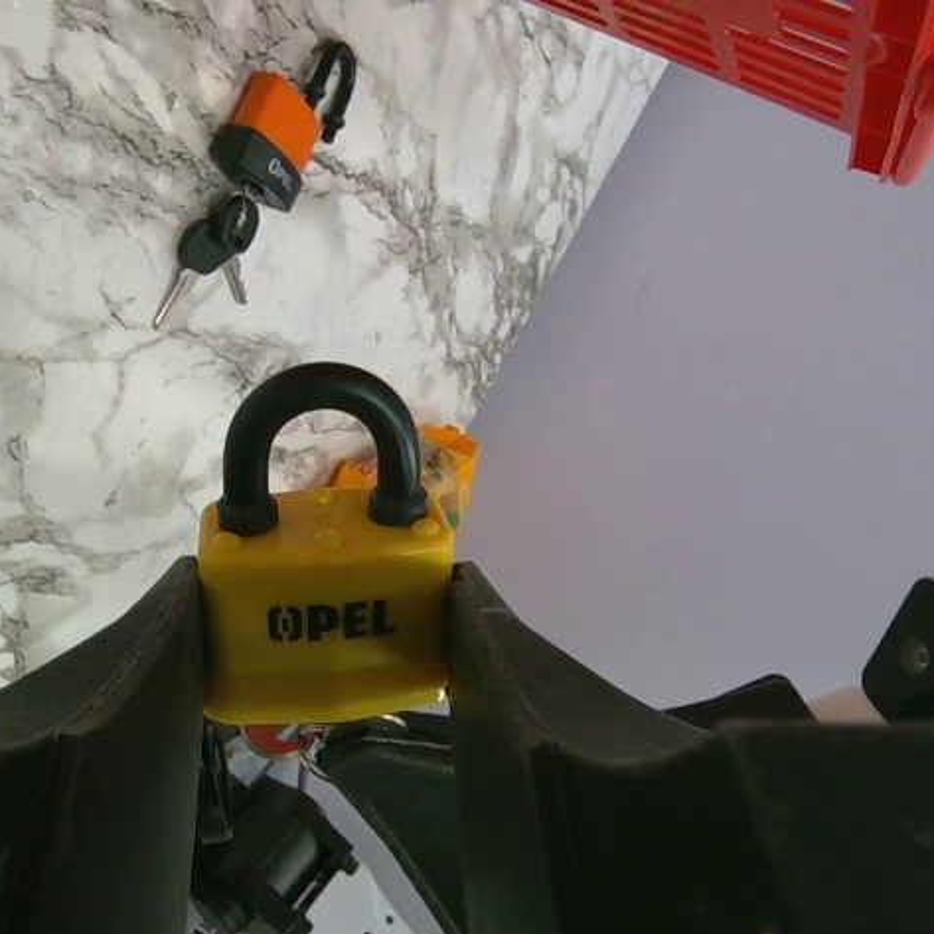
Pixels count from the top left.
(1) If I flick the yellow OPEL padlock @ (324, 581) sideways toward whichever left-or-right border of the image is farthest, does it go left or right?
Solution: right
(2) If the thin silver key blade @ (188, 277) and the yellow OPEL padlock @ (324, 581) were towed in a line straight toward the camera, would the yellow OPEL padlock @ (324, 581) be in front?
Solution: yes
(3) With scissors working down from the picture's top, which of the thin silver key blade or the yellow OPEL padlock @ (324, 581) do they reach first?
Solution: the thin silver key blade
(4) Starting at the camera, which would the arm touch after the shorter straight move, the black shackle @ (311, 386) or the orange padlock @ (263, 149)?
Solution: the black shackle
